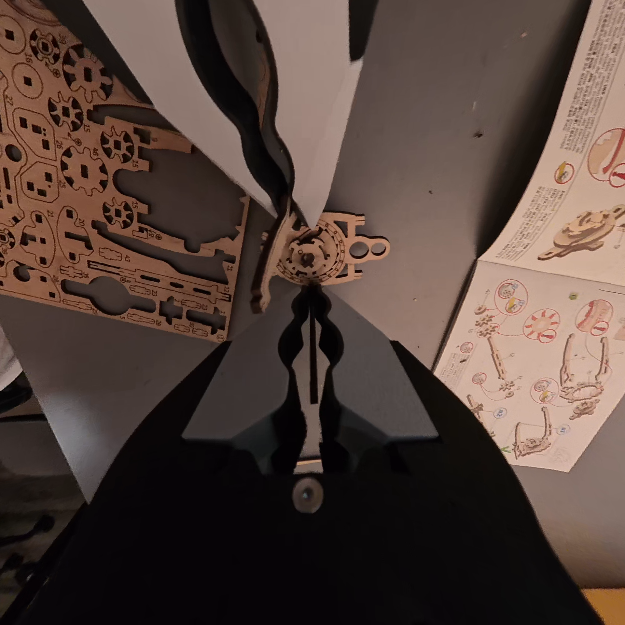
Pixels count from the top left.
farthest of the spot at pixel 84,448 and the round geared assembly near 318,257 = The spot at pixel 84,448
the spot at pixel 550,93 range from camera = 13 centimetres
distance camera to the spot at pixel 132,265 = 15 centimetres
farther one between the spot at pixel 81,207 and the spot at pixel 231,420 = The spot at pixel 81,207
